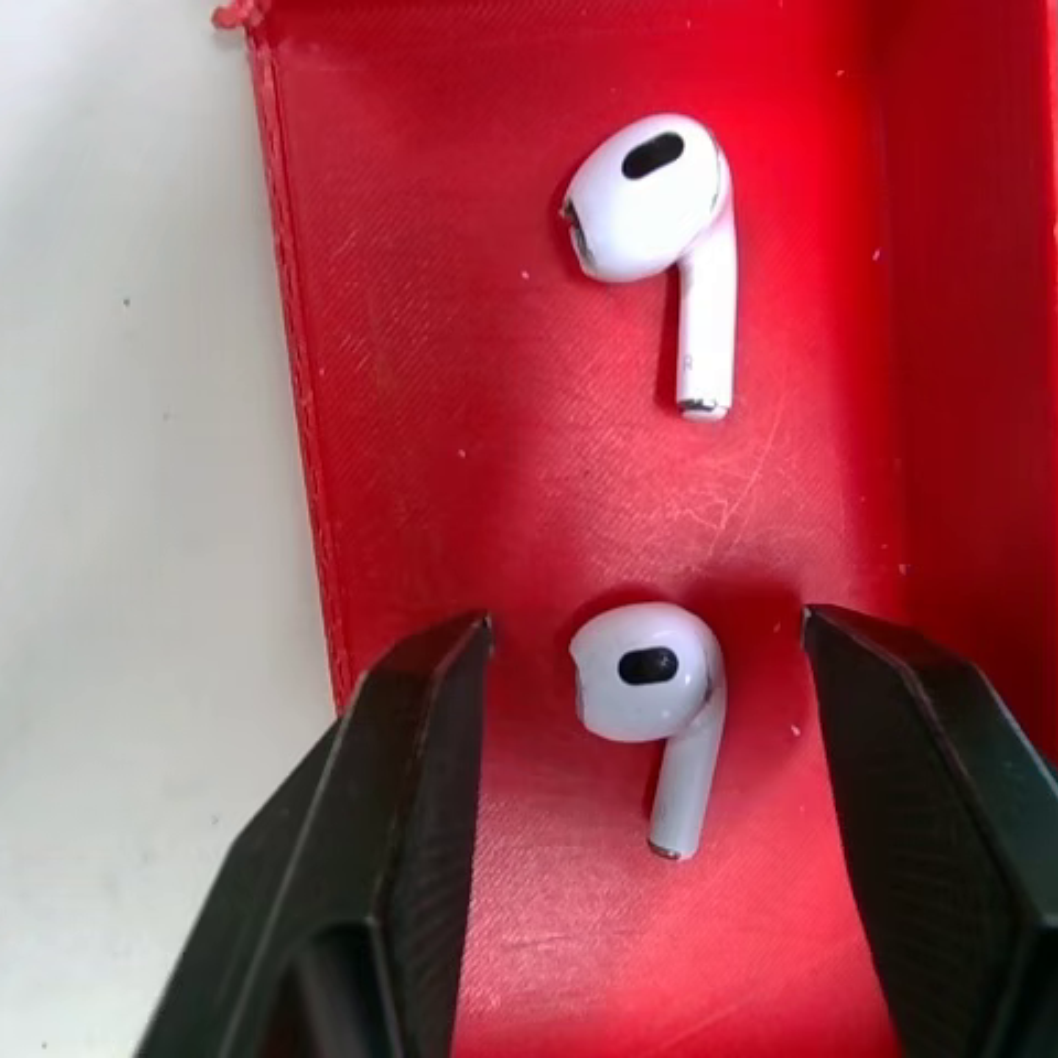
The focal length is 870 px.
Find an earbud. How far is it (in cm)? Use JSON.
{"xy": [646, 208], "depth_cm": 10.0}
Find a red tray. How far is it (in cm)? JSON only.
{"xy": [501, 452], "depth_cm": 11.0}
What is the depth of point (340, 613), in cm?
11.1
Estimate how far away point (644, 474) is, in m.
0.111
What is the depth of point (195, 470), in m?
0.116
